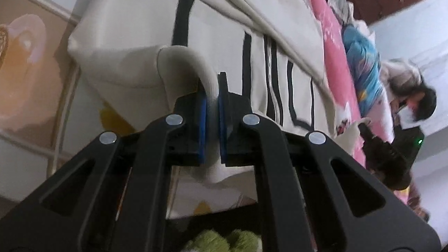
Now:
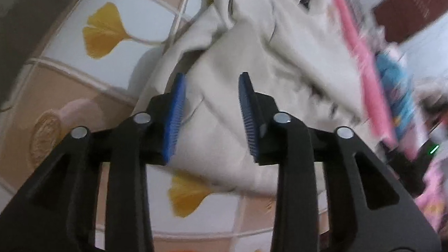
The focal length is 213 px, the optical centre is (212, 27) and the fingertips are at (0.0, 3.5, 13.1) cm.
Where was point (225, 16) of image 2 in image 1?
out of view
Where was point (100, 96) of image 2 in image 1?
[46, 13]
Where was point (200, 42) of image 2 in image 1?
out of view
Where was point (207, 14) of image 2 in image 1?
out of view
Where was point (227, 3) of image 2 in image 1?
out of view
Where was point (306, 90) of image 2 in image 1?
[258, 38]
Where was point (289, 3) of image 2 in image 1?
out of view
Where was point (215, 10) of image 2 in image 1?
out of view
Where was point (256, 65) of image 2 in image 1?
[202, 2]
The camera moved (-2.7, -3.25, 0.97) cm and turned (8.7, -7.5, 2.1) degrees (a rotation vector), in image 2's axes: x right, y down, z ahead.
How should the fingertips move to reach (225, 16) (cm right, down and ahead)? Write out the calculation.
In image 1: out of view, so can't triangulate
Depth by eye: about 21.4 cm
Right of the camera = (x - centre x) * depth / focal length = (225 - 212) * 21.4 / 213 = 1.3 cm
Down from the camera = (y - centre y) * depth / focal length = (16 - 27) * 21.4 / 213 = -1.1 cm
From the fingertips = (right, down, depth) - fingertips = (1.3, -1.1, 21.4) - (0.0, 3.5, 13.1) = (1.3, -4.6, 8.3) cm
Between the fingers? no
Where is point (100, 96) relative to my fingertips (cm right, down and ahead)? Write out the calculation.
In image 1: (46, 13)
Lens distortion: too large to triangulate
Depth by eye: about 11.9 cm
Right of the camera: about -7.3 cm
Down from the camera: about 4.5 cm
From the fingertips = (right, down, depth) - fingertips = (-7.3, 4.5, 11.9) - (0.0, 3.5, 13.1) = (-7.3, 1.0, -1.2) cm
Between the fingers? no
